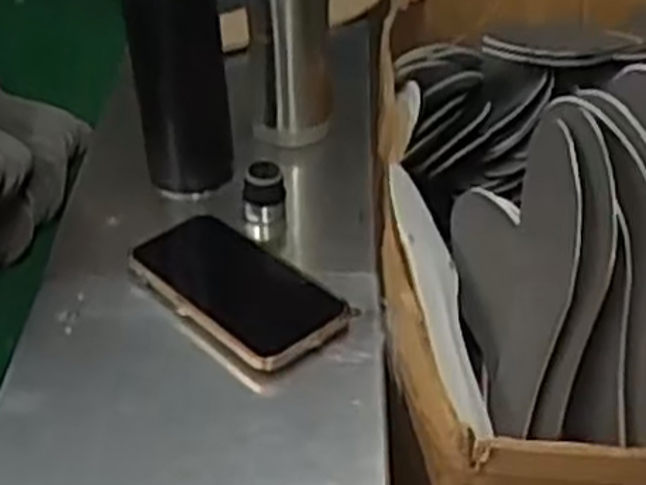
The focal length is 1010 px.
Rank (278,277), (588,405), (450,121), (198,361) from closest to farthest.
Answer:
(588,405), (198,361), (278,277), (450,121)

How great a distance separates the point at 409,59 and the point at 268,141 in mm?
137

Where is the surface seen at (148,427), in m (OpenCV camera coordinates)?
(-0.108, 0.115, 0.628)

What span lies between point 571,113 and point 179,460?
0.317 m

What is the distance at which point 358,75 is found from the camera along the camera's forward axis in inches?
41.67

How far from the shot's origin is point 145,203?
791 millimetres

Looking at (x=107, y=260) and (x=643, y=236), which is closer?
(x=643, y=236)

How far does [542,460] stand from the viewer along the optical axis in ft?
1.790

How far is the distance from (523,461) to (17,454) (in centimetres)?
29.3

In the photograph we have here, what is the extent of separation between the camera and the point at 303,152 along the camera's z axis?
0.847m

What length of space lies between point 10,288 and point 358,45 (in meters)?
0.449

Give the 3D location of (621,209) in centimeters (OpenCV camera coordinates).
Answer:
(17.5, -2.0, 60.7)

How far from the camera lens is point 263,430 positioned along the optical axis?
0.616 metres

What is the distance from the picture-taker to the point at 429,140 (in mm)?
865

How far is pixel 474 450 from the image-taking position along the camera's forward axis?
0.552 metres

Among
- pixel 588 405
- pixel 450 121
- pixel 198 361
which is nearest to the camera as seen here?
pixel 588 405

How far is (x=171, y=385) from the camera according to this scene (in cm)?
65.4

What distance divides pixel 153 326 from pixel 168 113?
171mm

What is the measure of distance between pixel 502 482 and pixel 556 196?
7.27 inches

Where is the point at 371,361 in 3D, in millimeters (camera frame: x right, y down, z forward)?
(31, 76, 657)

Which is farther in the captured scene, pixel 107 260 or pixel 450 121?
pixel 450 121

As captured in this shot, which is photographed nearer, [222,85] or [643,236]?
[643,236]

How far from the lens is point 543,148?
656 mm
